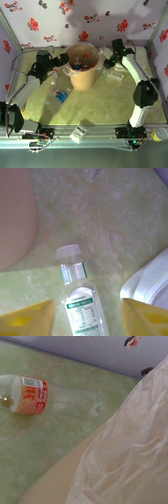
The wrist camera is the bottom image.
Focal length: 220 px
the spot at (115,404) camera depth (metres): 0.534
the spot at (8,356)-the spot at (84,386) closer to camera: spot at (8,356)
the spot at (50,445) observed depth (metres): 0.391
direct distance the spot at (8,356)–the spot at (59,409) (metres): 0.144
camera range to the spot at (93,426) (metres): 0.463
